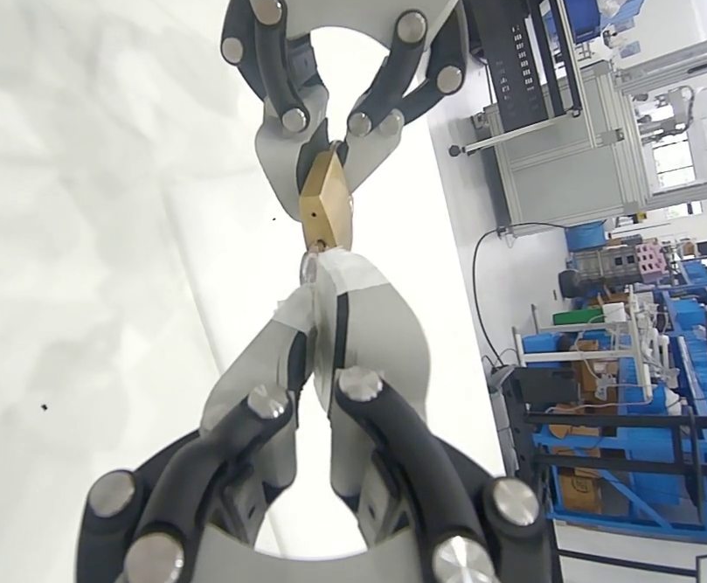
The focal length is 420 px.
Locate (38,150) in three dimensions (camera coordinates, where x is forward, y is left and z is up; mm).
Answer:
(184, 158, 72)

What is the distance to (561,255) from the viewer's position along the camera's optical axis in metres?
5.431

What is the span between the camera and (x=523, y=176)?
10.306 feet

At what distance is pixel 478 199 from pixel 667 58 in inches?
55.55

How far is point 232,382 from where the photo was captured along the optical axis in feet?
0.315

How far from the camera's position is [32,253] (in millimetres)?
179

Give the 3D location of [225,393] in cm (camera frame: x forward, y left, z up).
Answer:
(9.4, 2.9, -2.3)

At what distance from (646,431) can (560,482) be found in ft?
1.985

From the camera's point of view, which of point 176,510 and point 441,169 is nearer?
point 176,510

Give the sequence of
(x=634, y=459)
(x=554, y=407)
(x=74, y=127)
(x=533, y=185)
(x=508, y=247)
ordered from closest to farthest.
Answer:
(x=74, y=127), (x=634, y=459), (x=554, y=407), (x=533, y=185), (x=508, y=247)

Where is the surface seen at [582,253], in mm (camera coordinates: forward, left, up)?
(5497, -2822, 473)

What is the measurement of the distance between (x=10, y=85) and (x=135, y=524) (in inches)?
8.79

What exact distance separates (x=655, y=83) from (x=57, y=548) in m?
3.602

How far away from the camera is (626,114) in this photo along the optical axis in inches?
110.17

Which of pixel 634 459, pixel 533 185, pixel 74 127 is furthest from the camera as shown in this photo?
pixel 533 185

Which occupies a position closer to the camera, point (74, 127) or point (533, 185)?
point (74, 127)

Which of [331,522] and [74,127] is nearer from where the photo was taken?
[74,127]

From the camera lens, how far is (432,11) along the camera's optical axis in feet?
0.418

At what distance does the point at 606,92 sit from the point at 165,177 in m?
3.325

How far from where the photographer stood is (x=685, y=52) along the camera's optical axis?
2704 millimetres

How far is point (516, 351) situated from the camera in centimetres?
318.3

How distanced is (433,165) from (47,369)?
510 mm

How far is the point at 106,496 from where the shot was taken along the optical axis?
6.6 centimetres
